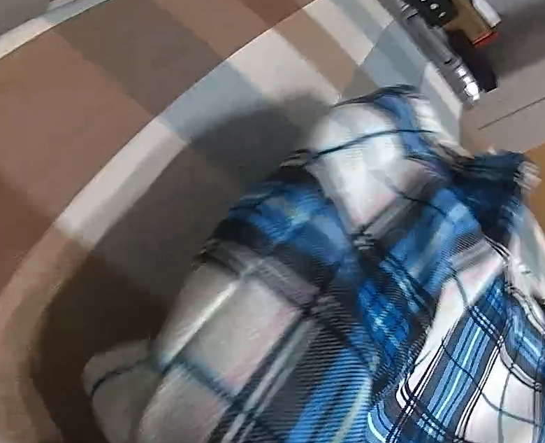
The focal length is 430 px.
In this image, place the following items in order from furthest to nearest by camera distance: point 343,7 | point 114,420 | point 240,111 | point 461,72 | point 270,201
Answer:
point 461,72, point 343,7, point 240,111, point 270,201, point 114,420

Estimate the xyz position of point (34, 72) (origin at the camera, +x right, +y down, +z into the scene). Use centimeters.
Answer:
(-9.3, -6.4, 14.6)

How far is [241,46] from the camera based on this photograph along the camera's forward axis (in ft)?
0.79

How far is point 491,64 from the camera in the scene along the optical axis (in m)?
1.27

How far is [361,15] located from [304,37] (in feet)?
0.50

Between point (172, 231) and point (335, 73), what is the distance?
0.20 meters

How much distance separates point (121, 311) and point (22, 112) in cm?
8.3

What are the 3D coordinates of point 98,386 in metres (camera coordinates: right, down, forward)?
(-0.044, 0.038, 0.096)

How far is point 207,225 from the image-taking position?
0.559ft

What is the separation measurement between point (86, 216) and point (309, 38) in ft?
0.74

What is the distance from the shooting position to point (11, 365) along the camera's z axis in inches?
4.06

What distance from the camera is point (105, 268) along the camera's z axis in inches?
5.33

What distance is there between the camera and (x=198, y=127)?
190mm

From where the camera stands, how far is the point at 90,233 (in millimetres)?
137

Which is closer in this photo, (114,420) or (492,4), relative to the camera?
(114,420)

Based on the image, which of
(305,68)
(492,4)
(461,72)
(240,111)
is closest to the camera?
(240,111)

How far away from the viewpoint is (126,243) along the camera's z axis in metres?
0.14

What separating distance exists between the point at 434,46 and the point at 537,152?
3.710 ft

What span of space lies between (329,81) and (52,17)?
0.19 m

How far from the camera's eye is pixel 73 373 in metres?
0.11

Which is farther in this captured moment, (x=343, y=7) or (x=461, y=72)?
(x=461, y=72)

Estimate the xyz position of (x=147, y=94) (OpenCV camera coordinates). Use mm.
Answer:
(-55, -57, 179)

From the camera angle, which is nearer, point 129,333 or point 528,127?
point 129,333
